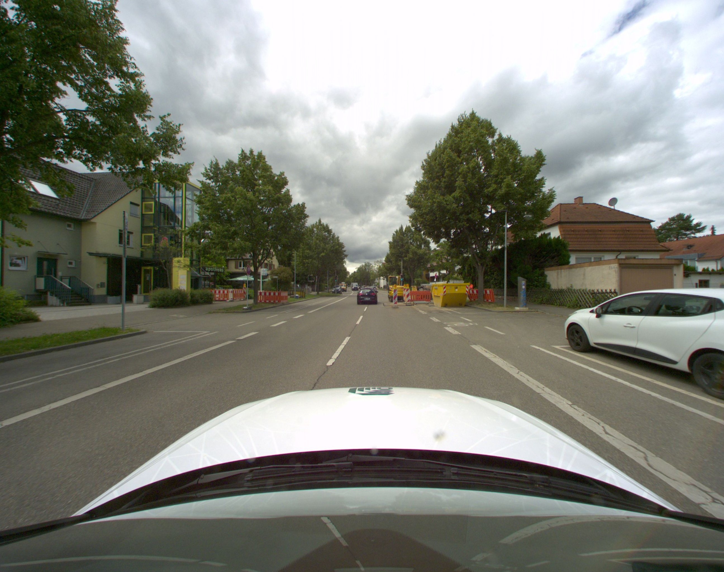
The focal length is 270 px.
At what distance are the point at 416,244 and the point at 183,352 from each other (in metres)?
45.1

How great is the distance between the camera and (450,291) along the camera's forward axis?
18428 mm

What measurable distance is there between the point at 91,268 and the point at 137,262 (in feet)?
10.9

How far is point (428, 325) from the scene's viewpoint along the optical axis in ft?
33.9

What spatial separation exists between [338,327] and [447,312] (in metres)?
7.32

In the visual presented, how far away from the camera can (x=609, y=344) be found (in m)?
5.27

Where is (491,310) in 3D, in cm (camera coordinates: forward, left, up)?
(1543, -708, -146)

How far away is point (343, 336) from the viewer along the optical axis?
8.47m

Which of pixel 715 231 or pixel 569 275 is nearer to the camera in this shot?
pixel 569 275

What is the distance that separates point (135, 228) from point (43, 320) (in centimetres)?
1560

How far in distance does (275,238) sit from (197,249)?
512 centimetres

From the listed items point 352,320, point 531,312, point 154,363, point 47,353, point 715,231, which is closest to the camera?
point 154,363

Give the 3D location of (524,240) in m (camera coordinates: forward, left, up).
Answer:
(20.36, -11.80, 3.25)

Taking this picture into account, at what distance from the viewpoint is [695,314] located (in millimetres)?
3942

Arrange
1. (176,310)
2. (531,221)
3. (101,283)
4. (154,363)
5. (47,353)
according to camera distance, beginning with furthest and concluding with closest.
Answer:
(101,283)
(531,221)
(176,310)
(47,353)
(154,363)

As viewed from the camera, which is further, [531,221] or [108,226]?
[108,226]

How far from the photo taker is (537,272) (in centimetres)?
1942

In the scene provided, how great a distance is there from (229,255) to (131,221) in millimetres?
13934

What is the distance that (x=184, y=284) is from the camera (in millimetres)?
19261

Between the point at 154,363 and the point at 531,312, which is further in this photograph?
the point at 531,312

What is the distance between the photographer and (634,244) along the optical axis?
23540mm

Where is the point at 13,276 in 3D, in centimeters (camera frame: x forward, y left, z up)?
(1676, 2189, 47)

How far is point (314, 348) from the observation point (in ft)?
21.5
